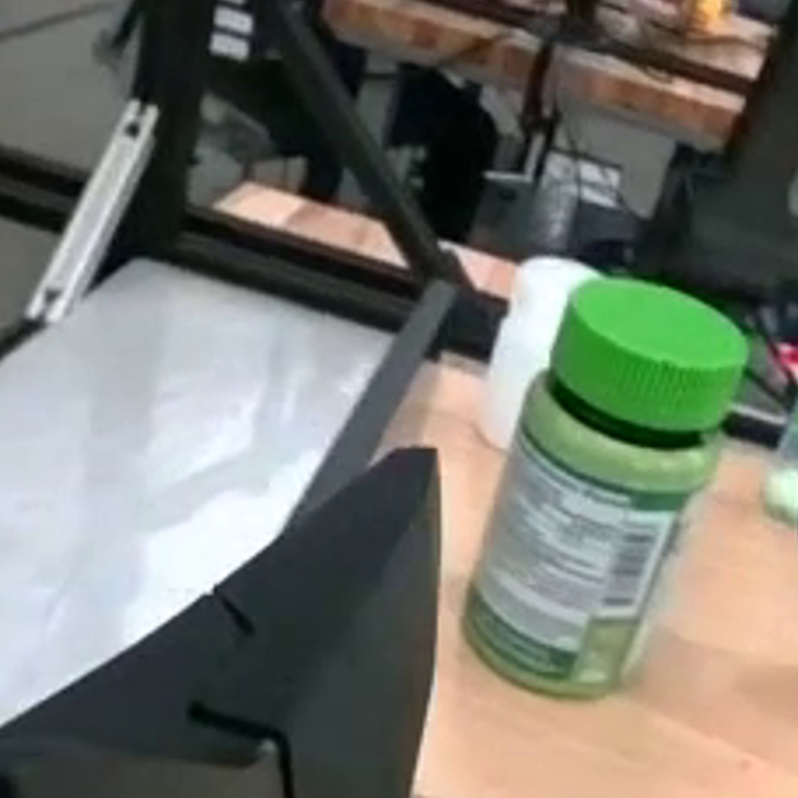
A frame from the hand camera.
width (the green bottle) (cm) = 4.3
the green bottle size along longest axis (cm) = 10.3
the green bottle distance from viewpoint (cm) = 25.9
